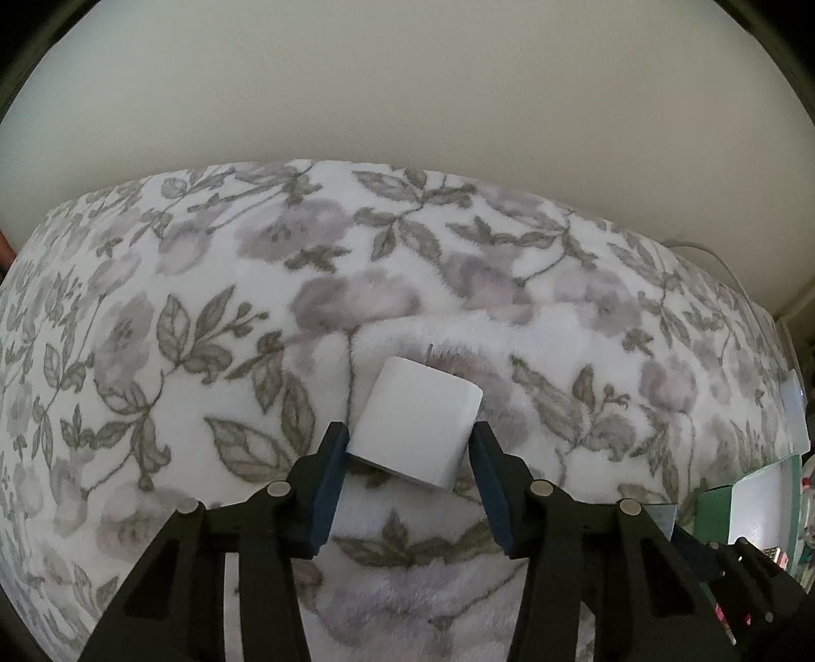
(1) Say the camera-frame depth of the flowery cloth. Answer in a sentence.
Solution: It's roughly 15 centimeters from the lens.
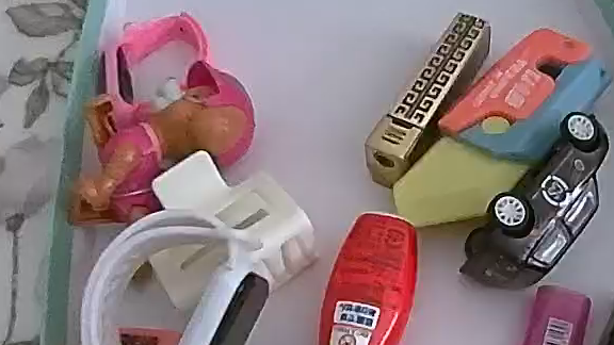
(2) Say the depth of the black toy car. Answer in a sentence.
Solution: It's roughly 20 centimeters from the lens.
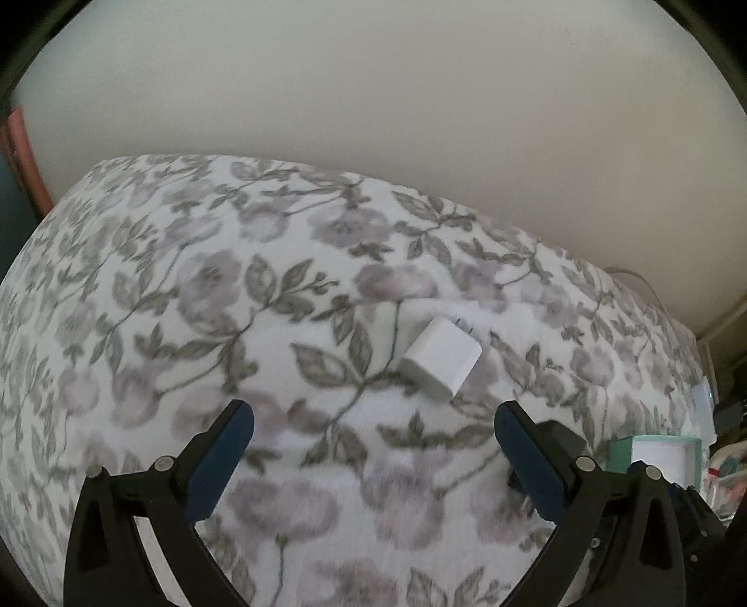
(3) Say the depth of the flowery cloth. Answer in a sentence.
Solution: It's roughly 20 centimeters from the lens.
